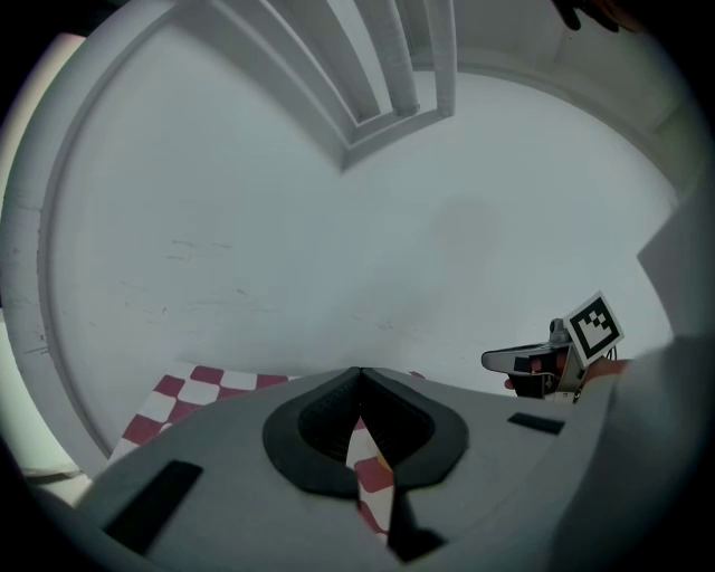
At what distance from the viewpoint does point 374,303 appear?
72.5cm

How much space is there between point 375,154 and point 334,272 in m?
0.63

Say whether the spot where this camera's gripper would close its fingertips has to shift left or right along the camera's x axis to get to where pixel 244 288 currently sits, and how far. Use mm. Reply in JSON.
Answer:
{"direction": "left", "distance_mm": 385}

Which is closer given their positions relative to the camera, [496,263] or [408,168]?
[496,263]

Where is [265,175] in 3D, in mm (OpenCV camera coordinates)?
(-300, -351, 445)

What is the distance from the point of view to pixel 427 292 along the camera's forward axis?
25.36 inches

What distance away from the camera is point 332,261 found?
0.80m

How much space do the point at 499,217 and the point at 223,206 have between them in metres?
0.94

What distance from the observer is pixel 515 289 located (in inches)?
20.05

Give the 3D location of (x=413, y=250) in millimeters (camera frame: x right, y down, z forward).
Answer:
(225, -141, 664)

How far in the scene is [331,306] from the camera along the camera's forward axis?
0.80 m

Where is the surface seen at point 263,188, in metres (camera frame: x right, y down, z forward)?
(-0.307, -0.311, 0.455)

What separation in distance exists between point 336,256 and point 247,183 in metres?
0.48

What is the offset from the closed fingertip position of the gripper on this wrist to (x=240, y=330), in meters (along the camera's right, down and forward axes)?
(-0.417, 0.103, 0.396)

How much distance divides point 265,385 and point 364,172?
3.087 feet

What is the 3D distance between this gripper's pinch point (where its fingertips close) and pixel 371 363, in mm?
691

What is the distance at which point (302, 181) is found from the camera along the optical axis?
589 millimetres

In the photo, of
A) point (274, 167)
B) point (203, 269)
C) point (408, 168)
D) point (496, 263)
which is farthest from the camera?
point (408, 168)

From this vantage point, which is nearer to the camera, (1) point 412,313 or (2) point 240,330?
(2) point 240,330

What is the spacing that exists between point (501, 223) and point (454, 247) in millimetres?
221

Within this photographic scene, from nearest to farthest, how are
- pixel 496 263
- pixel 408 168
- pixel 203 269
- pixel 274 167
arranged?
pixel 203 269 < pixel 274 167 < pixel 496 263 < pixel 408 168

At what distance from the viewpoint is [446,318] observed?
2.017 feet

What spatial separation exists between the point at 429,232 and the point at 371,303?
38.4 cm

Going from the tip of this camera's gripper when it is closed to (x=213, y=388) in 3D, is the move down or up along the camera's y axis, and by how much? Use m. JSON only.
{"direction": "down", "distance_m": 0.187}

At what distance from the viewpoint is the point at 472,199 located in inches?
22.39

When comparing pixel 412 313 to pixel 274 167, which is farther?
pixel 412 313

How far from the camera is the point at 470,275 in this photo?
1.903ft
